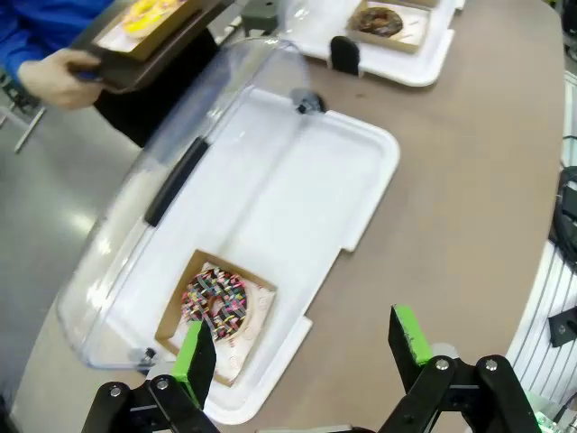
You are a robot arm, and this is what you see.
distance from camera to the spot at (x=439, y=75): 0.484 m.
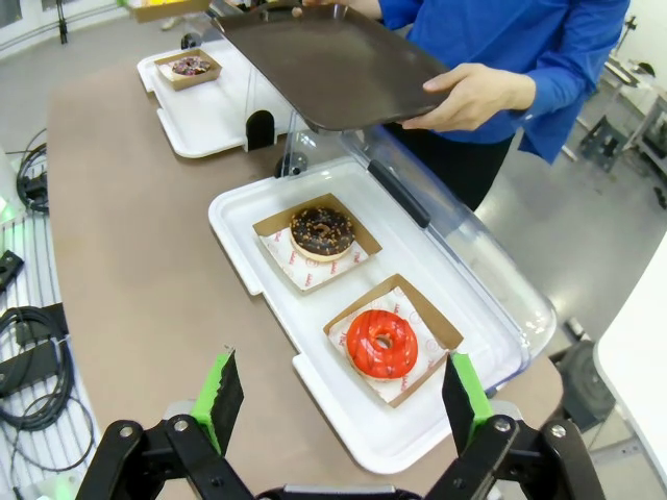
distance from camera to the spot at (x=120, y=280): 0.473 m.
